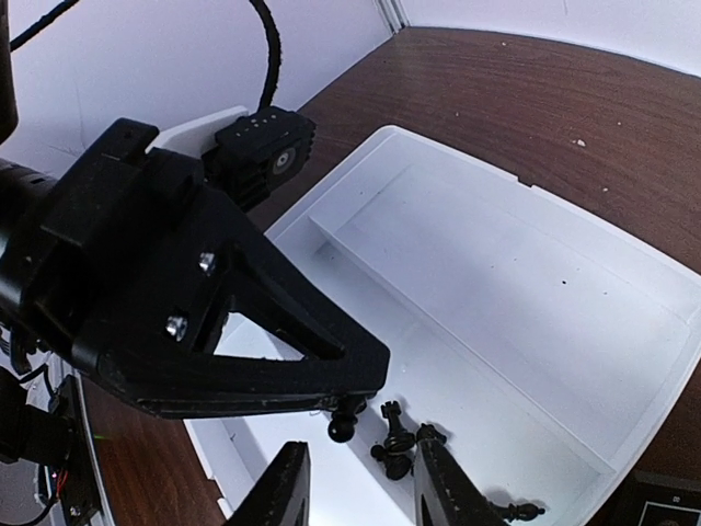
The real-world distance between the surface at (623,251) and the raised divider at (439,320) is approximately 12.0 centimetres.
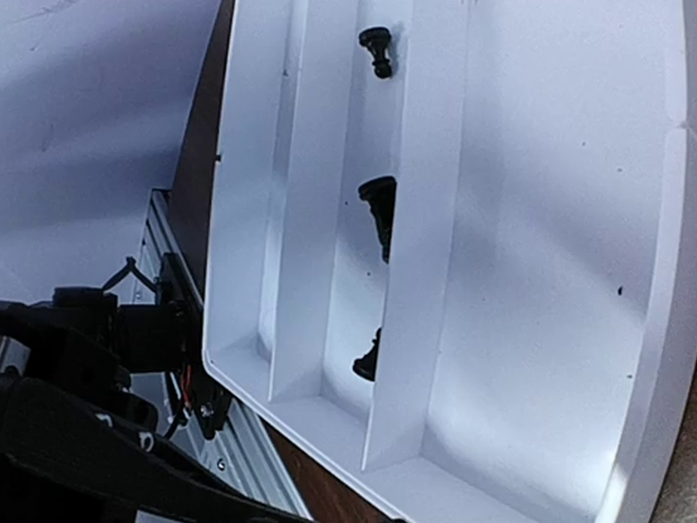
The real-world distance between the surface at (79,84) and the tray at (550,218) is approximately 48.8 centimetres.
